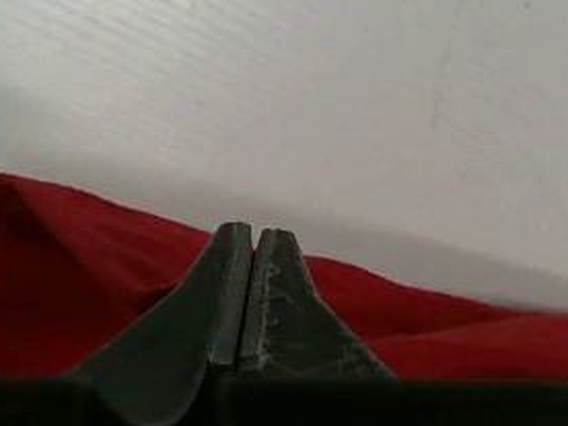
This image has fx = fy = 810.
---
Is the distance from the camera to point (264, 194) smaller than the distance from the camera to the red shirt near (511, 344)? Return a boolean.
true
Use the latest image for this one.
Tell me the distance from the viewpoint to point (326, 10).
10.9 inches
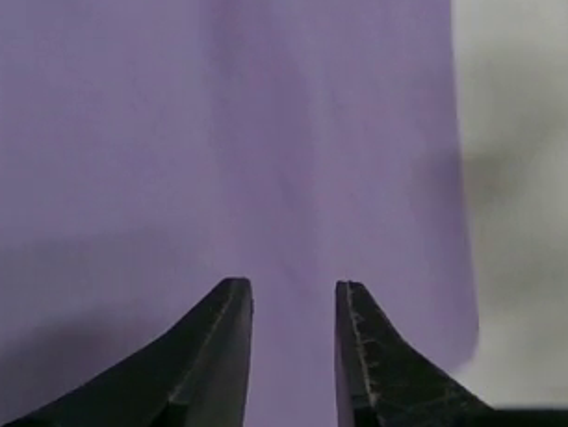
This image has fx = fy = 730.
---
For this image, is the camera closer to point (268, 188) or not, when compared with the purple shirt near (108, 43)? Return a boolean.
false
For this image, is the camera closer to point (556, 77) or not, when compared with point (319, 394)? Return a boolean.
false
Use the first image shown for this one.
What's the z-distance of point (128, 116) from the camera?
9.9 inches
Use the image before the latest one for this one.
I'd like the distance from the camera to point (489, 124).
12.7 inches
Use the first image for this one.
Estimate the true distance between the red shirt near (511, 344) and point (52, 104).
7.8 inches
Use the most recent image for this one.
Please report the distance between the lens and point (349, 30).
11.6 inches
